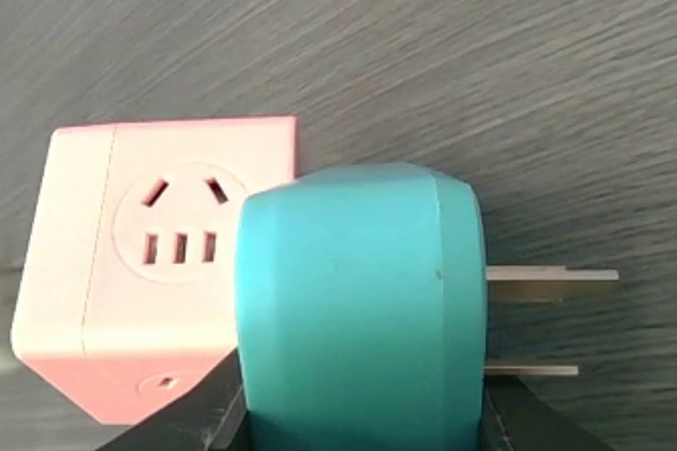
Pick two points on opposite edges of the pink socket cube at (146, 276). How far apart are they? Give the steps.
Actual size ≈ 7.2 cm
Edge pixels: (116, 423), (179, 122)
Size in pixels = √((179 − 116)² + (423 − 122)²) = 308 px
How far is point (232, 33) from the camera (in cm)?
33.8
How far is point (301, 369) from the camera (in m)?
0.097
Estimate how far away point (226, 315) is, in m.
0.158
